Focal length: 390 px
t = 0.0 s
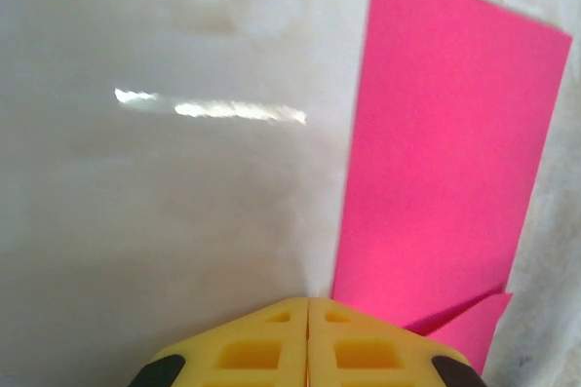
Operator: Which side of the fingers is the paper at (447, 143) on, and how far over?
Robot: Right 4.0 centimetres.
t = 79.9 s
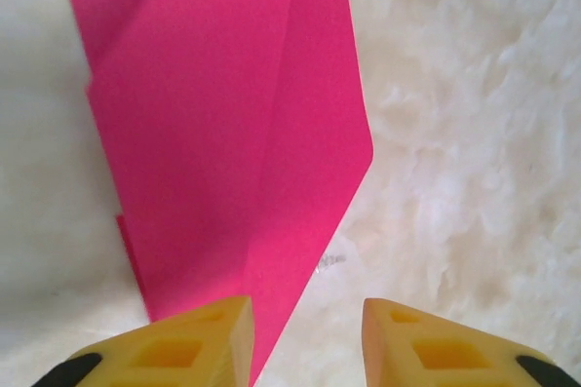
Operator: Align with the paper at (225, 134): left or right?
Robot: Left.
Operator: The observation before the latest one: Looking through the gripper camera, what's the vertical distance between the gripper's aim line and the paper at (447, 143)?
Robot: Up 3.2 centimetres.
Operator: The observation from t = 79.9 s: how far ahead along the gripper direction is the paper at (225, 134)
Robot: 5.0 centimetres.
